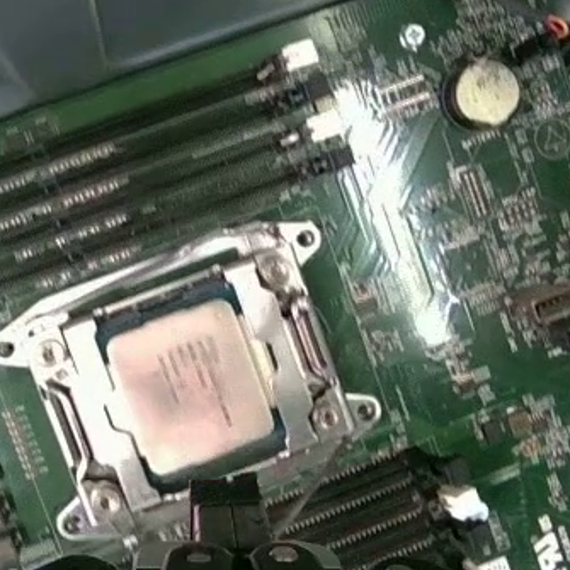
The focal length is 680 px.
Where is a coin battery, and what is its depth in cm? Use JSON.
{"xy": [480, 89], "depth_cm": 20.1}
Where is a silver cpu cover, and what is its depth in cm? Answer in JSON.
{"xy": [302, 339], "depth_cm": 19.9}
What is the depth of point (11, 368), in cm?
19.8
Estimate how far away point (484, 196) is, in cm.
20.8
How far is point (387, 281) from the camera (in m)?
0.206
